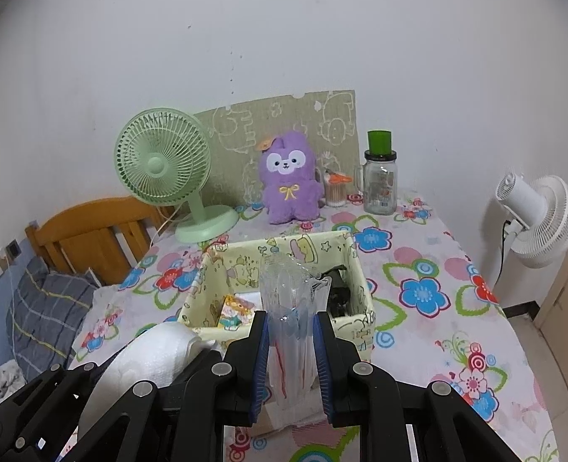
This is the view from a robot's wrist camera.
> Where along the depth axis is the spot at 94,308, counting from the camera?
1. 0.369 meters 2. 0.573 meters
2.
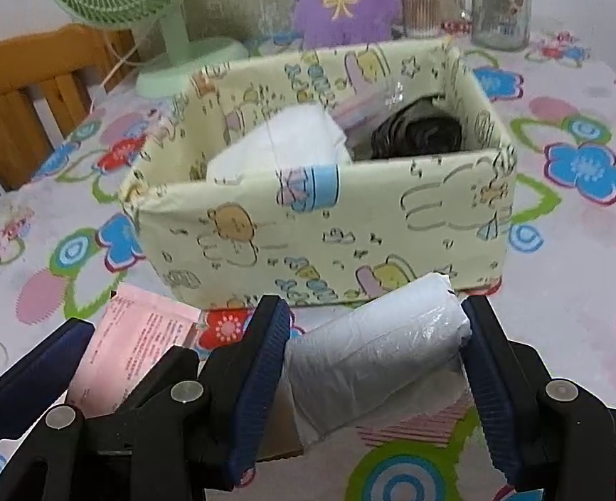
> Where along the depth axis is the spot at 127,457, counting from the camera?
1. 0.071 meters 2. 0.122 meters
1.
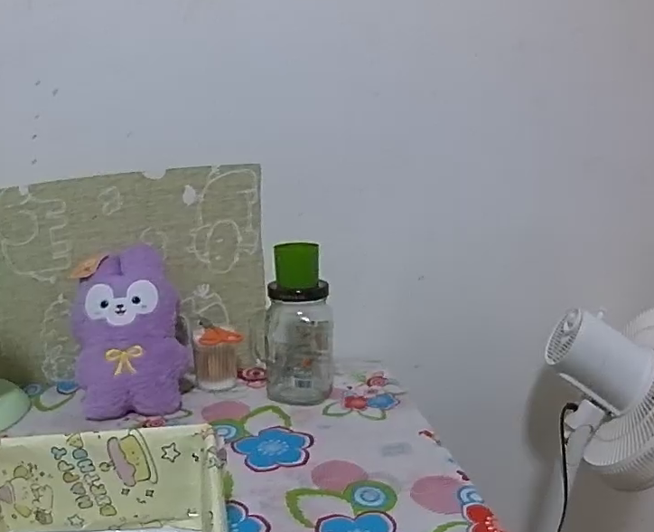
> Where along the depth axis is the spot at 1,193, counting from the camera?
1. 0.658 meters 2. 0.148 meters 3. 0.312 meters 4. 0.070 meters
1.
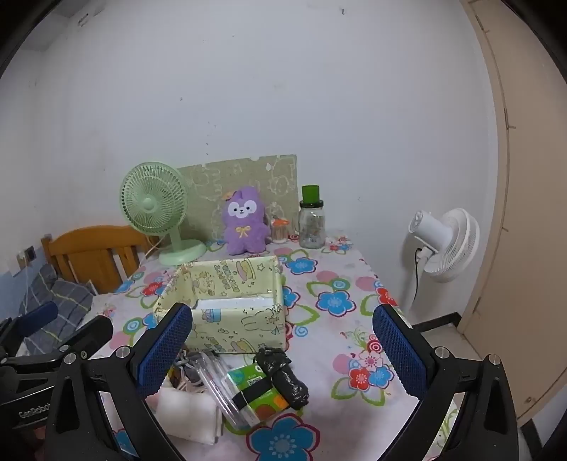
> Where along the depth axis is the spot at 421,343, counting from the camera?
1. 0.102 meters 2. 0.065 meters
2.
